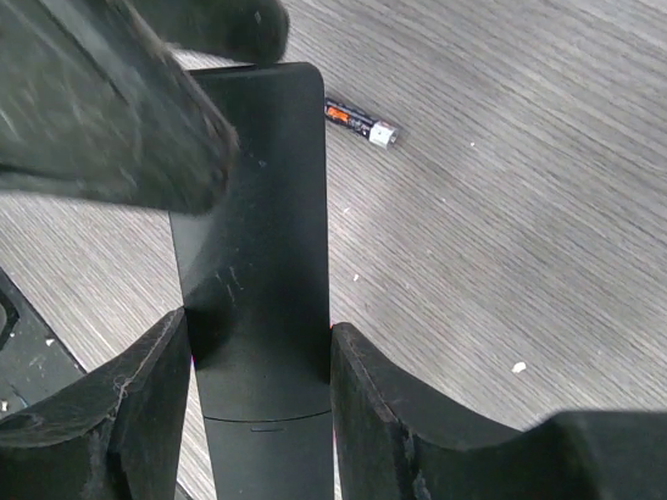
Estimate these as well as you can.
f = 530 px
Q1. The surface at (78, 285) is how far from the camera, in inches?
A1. 12.9 inches

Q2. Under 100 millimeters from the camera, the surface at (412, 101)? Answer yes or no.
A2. No

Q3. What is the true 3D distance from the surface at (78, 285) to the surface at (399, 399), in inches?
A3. 11.8 inches

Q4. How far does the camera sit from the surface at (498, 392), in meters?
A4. 0.235 meters

